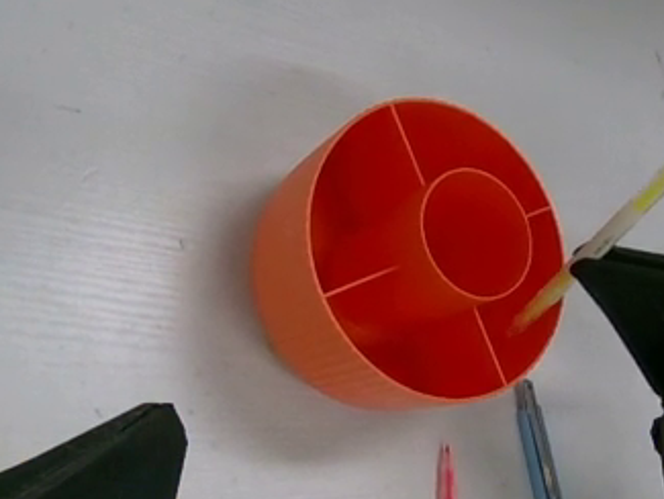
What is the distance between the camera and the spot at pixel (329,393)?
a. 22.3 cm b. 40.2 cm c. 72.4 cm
b. 40.2 cm
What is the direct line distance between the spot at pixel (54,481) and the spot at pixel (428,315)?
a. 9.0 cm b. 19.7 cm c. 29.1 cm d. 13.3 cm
c. 29.1 cm
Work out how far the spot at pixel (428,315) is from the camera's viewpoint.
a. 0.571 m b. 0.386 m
b. 0.386 m
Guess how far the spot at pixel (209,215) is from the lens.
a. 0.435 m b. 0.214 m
a. 0.435 m
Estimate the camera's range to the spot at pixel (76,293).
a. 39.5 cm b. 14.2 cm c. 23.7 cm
a. 39.5 cm
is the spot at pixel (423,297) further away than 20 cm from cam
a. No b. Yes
b. Yes
